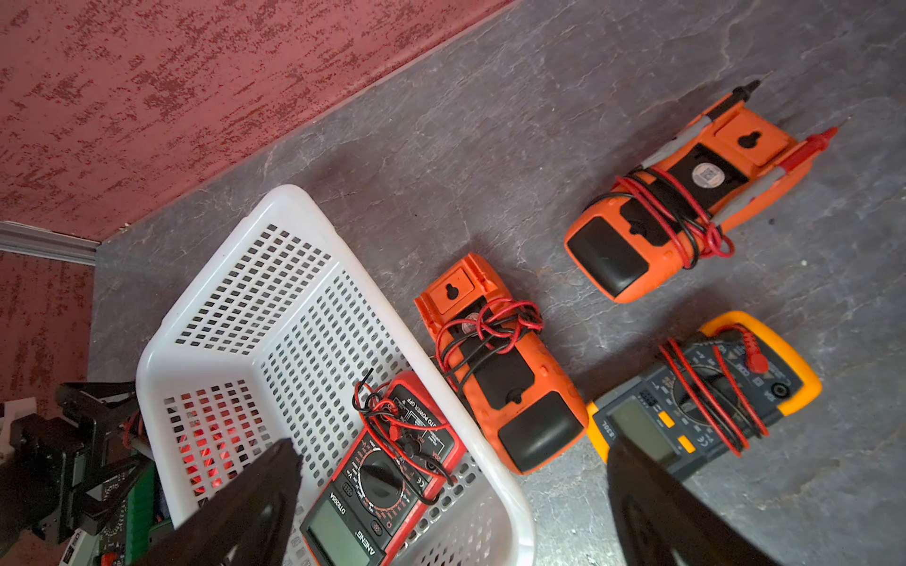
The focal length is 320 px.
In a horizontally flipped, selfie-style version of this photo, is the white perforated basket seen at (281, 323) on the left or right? Right.
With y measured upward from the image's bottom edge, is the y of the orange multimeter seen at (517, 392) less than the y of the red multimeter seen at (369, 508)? No.
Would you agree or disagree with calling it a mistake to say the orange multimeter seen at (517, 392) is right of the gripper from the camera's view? Disagree.
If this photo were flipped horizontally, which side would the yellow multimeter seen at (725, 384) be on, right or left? Left.
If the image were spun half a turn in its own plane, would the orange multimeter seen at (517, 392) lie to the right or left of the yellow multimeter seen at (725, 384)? Right.
